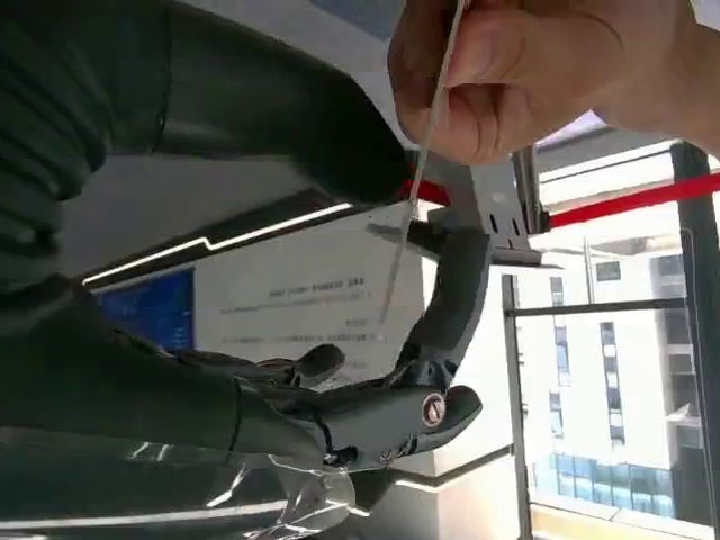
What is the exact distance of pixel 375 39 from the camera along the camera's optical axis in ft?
6.550

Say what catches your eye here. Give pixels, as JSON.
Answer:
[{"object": "thin white card", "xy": [412, 201]}]

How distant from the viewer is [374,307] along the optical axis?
339.2 centimetres

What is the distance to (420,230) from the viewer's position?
1.212 meters

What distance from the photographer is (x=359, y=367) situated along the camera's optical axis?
3429 mm

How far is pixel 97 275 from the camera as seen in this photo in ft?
22.566

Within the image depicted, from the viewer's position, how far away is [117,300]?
6.482m

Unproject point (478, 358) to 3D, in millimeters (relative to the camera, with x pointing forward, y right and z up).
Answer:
(3312, 824, -612)

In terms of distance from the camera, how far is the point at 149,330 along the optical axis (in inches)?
225.54

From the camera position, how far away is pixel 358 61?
2.169m
